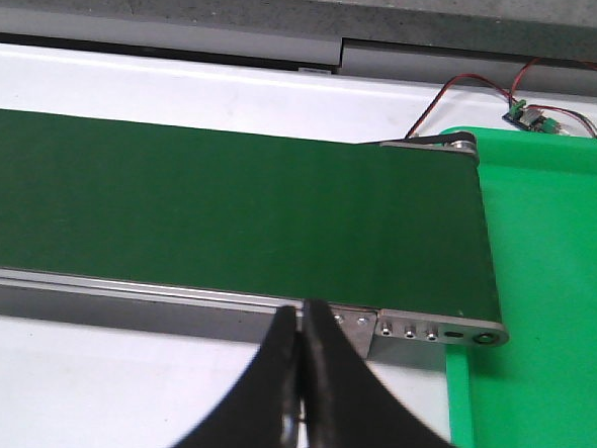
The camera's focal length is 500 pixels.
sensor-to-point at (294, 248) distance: 33.8 centimetres
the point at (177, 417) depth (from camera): 33.5 centimetres
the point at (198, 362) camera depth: 35.8 centimetres
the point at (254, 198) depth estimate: 36.2 centimetres
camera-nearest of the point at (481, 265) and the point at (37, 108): the point at (481, 265)
